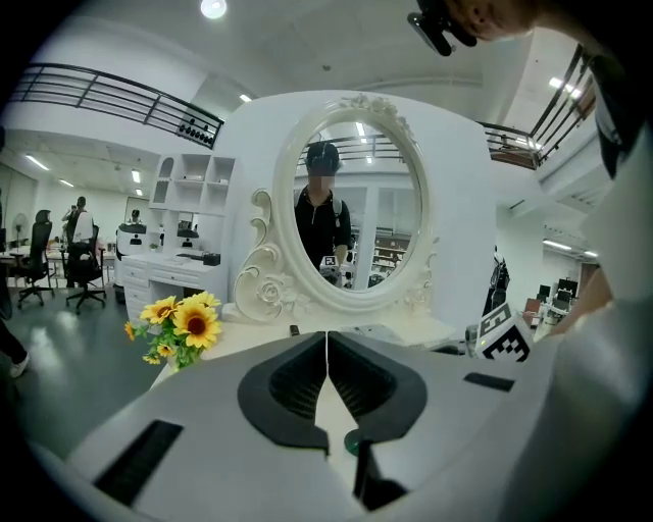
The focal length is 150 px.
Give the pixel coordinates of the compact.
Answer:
(351, 442)

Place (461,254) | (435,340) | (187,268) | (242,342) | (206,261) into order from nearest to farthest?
1. (242,342)
2. (435,340)
3. (461,254)
4. (187,268)
5. (206,261)

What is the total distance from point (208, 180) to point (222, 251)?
0.77m

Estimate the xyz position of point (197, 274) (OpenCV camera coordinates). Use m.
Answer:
(-1.029, 0.131, 1.034)

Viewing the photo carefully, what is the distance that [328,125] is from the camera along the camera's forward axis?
358 mm

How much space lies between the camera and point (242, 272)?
0.32 meters

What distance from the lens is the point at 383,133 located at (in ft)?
1.46

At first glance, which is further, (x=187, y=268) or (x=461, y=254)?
(x=187, y=268)

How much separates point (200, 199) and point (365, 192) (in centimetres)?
268.8

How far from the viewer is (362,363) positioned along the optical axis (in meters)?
0.07

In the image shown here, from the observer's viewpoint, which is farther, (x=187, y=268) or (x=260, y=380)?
(x=187, y=268)

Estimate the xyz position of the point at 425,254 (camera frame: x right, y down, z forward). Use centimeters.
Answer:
(35.7, -1.5, 48.9)

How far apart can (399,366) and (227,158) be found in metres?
1.95

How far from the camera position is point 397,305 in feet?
1.58

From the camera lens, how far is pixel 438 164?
63.9 centimetres

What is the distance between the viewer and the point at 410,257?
0.50 metres

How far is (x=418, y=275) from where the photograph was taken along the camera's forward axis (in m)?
0.49

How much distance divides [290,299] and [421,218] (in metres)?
0.52

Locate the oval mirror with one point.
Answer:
(357, 220)
